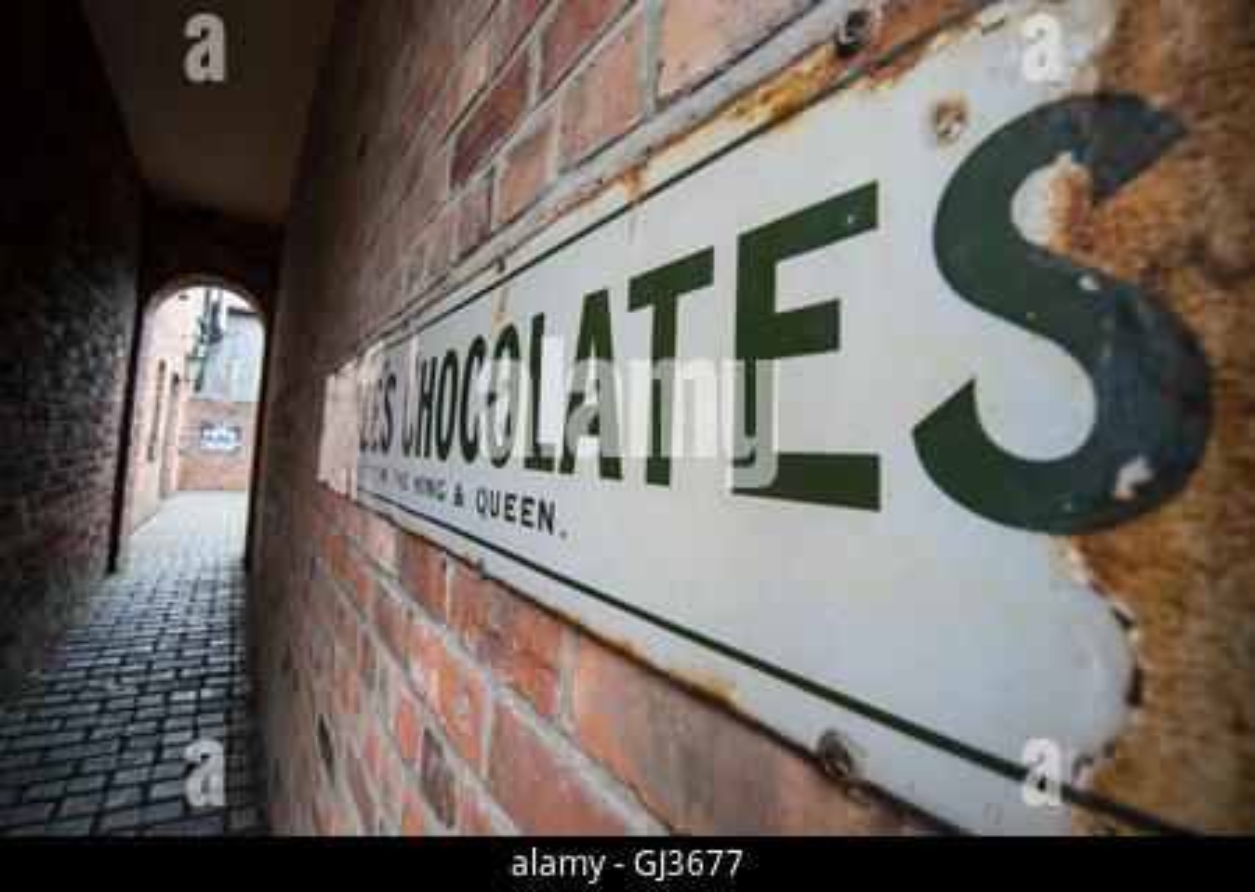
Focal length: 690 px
**Question:** Depth estimate for pixel 854,196, please. Round it.
**Answer:** 0.24 m

**Question:** distance from camera to the brick located at 698,756? Round it.
**Answer:** 0.26 m

**Question:** Guess how far pixel 695,645 is from the lens. Round it.
**Answer:** 0.26 m

**Question:** Is pixel 1089,216 in excess of 0.1 m from the lens?
**Answer:** yes

